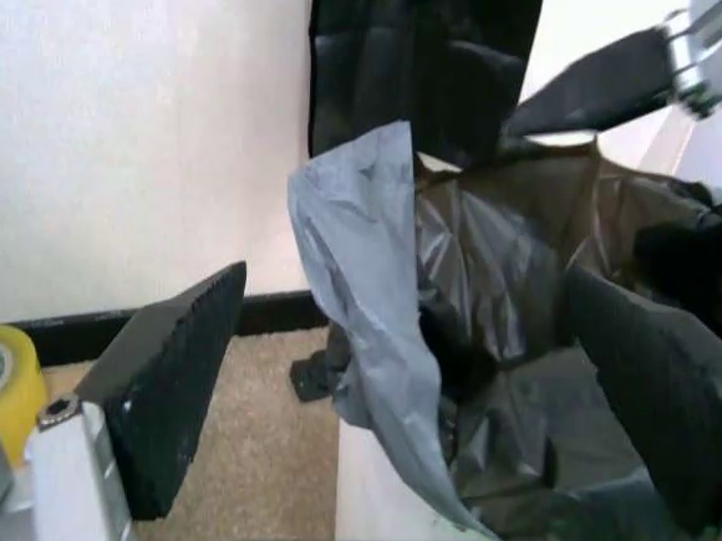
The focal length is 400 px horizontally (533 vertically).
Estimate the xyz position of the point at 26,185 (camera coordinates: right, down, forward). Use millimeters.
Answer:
(-348, -66, 428)

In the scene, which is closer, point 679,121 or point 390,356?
point 390,356

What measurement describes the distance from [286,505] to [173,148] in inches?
12.62

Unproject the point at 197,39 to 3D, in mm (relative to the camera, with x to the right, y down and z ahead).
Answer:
(-170, -180, 425)

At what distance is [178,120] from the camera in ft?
1.476

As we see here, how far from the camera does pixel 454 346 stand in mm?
232

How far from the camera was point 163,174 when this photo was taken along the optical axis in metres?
0.468

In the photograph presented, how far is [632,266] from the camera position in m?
0.245

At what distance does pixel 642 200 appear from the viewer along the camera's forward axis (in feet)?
0.787

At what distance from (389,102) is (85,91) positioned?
1.059 ft

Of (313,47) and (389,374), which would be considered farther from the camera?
(313,47)

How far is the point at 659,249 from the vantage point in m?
0.230

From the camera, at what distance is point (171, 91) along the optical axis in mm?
436

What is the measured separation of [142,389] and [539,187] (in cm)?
25.5

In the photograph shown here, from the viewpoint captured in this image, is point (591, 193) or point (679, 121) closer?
point (591, 193)

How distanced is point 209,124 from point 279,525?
335 mm

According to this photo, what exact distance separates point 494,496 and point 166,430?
0.374 ft

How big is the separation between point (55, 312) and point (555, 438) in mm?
558

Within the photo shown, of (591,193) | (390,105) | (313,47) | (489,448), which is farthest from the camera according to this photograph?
(390,105)

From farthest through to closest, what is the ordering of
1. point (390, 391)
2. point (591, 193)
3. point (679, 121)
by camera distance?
point (679, 121), point (591, 193), point (390, 391)

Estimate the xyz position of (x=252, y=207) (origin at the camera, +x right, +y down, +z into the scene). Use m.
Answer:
(-0.137, -0.060, 0.518)

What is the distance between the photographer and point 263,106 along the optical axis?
0.473m

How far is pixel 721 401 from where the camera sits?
70 millimetres
